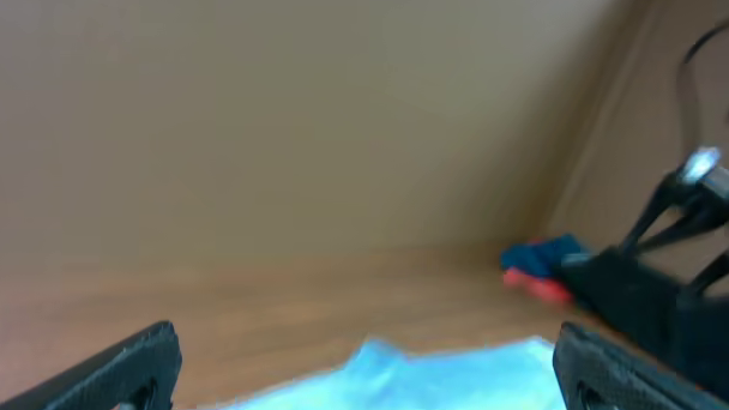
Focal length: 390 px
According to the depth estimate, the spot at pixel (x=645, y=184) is 84.3 centimetres from the camera.
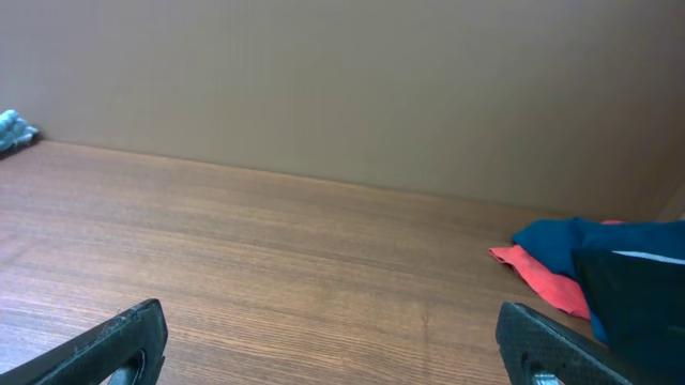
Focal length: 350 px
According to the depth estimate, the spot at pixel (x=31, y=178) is 52.4 centimetres from the camera.
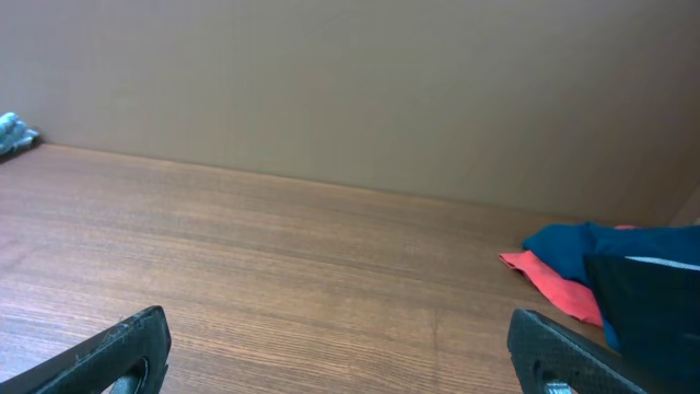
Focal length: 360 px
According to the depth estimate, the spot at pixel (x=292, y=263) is 41.5 centimetres from the camera.
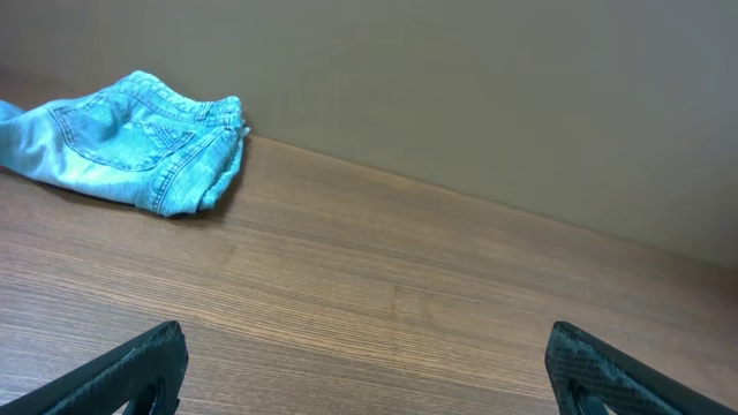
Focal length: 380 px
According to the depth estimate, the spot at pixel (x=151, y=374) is 8.1 centimetres from the camera.
